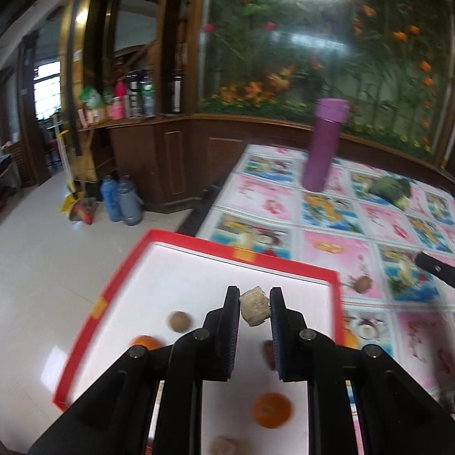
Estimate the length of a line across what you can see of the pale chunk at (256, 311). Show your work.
Physical size ≈ 2.0 cm
Edges: (247, 290), (262, 323)
Size in pixels = sqrt((262 - 247)^2 + (323 - 290)^2) = 36 px
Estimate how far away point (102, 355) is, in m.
0.161
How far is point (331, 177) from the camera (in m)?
0.560
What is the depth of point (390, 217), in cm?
45.0
